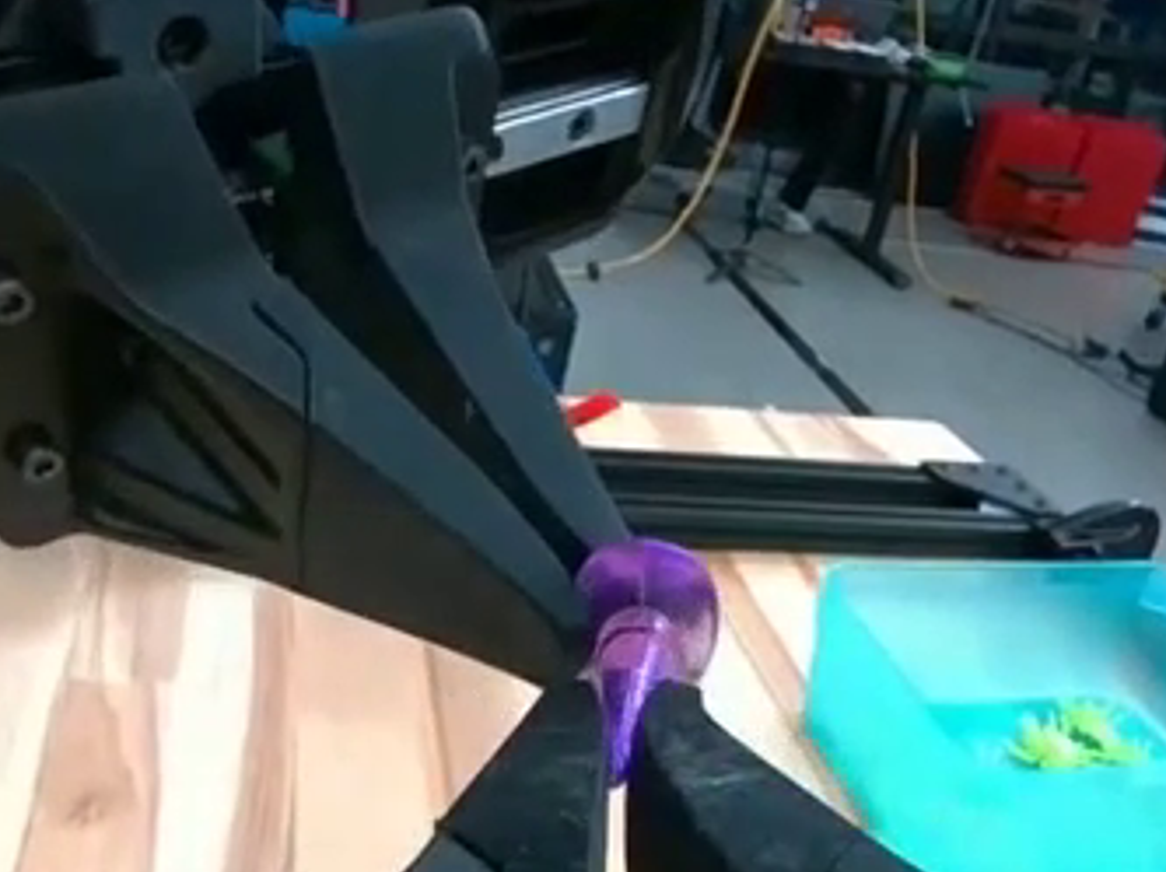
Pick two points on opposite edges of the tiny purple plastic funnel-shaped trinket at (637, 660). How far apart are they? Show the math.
True size ≈ 1.2 cm
Endpoints: (589, 665), (707, 655)
Size in the image = √((707 − 589)² + (665 − 655)²) = 118 px
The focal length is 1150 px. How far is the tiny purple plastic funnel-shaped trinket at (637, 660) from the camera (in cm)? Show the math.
Depth = focal length × true size ÷ size in the image = 1150 × 1.2 ÷ 118 = 11.7 cm
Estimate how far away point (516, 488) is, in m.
0.12
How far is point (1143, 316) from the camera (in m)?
4.20
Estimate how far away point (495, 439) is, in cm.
12.2
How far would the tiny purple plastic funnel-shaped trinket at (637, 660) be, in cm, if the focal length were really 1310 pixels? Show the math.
Depth = focal length × true size ÷ size in the image = 1310 × 1.2 ÷ 118 = 13.3 cm
